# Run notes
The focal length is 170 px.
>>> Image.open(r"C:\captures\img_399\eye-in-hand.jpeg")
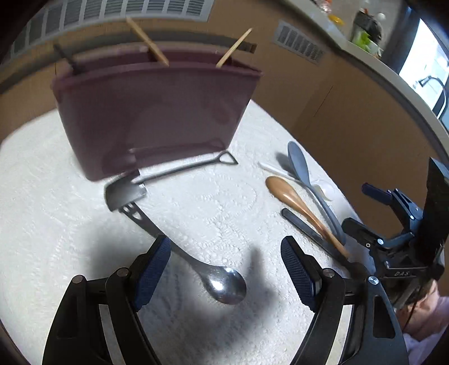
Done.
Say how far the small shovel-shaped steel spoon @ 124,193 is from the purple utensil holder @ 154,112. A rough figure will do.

Approximately 78 mm.

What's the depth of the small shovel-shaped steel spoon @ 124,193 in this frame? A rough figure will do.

Approximately 139 mm.

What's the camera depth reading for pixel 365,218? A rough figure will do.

Approximately 570 mm.

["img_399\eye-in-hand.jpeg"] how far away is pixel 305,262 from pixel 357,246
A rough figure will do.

Approximately 185 mm.

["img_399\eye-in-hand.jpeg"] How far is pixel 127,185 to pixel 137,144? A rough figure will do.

Approximately 42 mm.

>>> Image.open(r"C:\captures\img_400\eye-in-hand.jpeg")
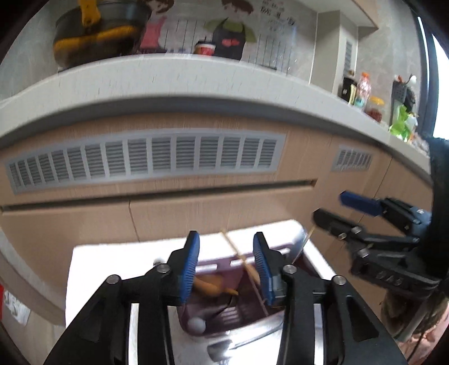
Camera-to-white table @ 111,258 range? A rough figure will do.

Approximately 270 mm.

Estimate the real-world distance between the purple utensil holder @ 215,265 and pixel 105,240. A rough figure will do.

Approximately 269 mm.

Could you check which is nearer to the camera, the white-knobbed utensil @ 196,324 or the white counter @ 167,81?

The white-knobbed utensil.

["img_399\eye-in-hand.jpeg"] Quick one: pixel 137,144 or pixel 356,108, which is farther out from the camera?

Pixel 356,108.

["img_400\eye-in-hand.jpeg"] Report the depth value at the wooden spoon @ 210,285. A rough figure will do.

Approximately 200 mm.

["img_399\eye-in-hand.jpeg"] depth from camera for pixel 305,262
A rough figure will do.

Approximately 79 mm.

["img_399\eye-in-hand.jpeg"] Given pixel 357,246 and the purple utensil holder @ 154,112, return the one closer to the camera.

The purple utensil holder @ 154,112.

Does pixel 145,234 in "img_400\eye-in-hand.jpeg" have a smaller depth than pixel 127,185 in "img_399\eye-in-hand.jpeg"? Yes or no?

No.

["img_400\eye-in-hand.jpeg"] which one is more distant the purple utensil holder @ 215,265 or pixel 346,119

Pixel 346,119.

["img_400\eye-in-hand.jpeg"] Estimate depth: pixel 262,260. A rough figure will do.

Approximately 89 mm.

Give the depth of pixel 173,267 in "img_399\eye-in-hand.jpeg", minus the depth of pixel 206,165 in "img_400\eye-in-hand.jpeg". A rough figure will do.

-168 mm.

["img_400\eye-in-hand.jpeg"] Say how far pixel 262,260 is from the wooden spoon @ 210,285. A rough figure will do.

Approximately 146 mm.

